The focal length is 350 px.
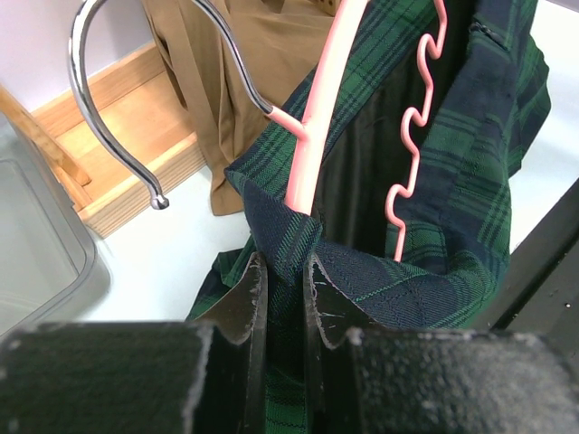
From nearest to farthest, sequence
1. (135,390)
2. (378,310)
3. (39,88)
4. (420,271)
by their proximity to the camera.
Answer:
(135,390)
(378,310)
(420,271)
(39,88)

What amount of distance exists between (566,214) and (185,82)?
19.31 inches

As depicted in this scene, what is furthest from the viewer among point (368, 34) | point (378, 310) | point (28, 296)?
point (28, 296)

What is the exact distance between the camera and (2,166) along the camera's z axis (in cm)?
54.4

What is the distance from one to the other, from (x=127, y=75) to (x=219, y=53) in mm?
299

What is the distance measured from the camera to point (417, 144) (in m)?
0.241

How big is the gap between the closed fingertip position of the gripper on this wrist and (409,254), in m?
0.111

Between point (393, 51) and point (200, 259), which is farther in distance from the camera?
point (200, 259)

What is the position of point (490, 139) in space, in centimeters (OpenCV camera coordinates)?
(13.9, -5.6, 24.6)

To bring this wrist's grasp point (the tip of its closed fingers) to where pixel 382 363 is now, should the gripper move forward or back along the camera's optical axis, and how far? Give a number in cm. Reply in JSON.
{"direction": "back", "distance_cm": 11.5}

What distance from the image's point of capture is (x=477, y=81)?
0.239 meters

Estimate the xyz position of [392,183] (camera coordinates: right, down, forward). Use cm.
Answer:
(6.8, -2.5, 24.1)

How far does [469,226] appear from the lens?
0.235 m

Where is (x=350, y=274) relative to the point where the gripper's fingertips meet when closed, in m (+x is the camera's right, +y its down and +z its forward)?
(0.028, 0.007, 0.010)

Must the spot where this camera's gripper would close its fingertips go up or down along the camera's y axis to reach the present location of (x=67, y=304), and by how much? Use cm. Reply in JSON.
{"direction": "down", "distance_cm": 6.8}

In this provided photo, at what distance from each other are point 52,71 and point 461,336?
75.0 cm

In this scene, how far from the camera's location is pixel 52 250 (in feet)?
1.535

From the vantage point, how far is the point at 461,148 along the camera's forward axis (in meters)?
0.246

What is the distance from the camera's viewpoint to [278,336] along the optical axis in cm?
11.4

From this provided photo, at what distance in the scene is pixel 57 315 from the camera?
358 millimetres

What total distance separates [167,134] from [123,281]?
9.35 inches

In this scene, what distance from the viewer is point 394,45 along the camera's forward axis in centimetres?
22.5

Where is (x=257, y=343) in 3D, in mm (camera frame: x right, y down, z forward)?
(-7, 25, 72)

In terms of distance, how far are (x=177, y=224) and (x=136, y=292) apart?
0.328 feet

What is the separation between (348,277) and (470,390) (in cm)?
12.9

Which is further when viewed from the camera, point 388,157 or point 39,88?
point 39,88

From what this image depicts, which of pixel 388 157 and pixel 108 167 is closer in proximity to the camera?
pixel 388 157
